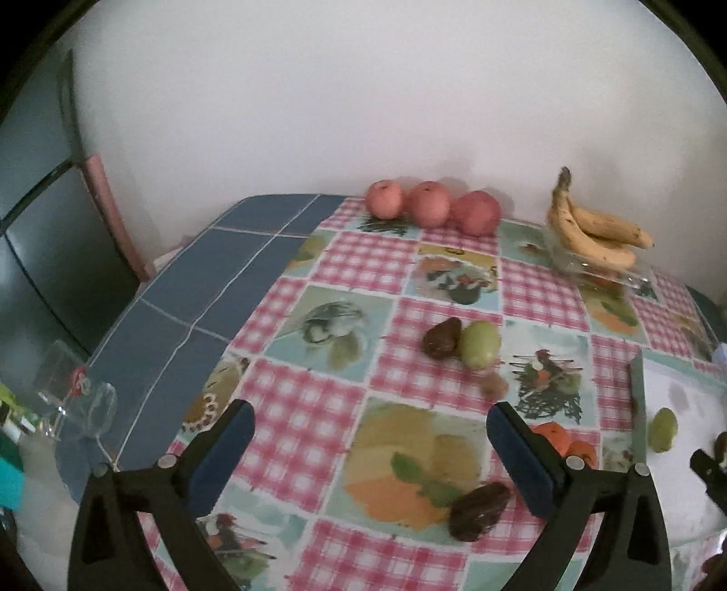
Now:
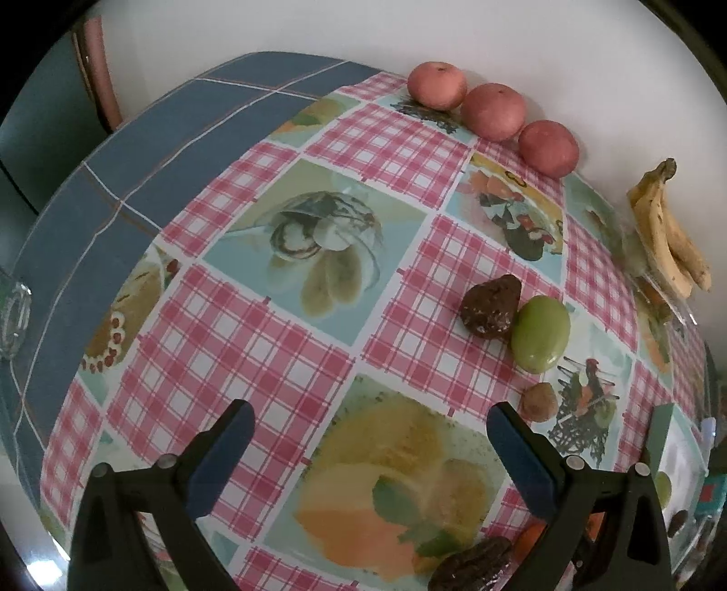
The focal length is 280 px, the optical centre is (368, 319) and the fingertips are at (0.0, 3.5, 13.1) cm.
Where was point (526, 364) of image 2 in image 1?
[472, 368]
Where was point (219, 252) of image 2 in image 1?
[274, 349]
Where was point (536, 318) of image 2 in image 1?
[468, 337]
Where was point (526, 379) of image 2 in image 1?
[477, 376]
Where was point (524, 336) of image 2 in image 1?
[463, 351]
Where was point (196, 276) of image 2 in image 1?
[262, 364]
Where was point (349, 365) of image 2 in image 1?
[363, 393]
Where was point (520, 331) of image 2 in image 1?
[462, 349]
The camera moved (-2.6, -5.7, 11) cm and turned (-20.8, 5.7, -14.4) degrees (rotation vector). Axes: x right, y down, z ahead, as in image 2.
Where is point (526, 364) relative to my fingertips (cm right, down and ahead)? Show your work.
Same point in image 1: (472, 368)
Lens distortion: too large to triangulate
Depth by eye ≈ 15.0 cm
Right of the camera ≈ 9.7 cm
Down from the camera ≈ 2.8 cm
From the fingertips = (right, down, depth) - fingertips = (9.7, 2.8, 15.0) - (0.0, 3.5, 13.1) = (9.7, -0.7, 1.9) cm
Would closing now pinch that exact spot? no
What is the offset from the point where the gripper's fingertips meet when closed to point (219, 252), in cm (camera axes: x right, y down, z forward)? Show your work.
Same point in image 1: (274, 349)
Lens distortion: too large to triangulate
Depth by eye ≈ 16.4 cm
Right of the camera ≈ -10.0 cm
Down from the camera ≈ -4.5 cm
From the fingertips = (right, down, depth) - fingertips = (-10.0, -4.5, 16.4) - (0.0, 3.5, 13.1) = (-10.0, -8.0, 3.3) cm
Would closing now pinch that exact spot? no
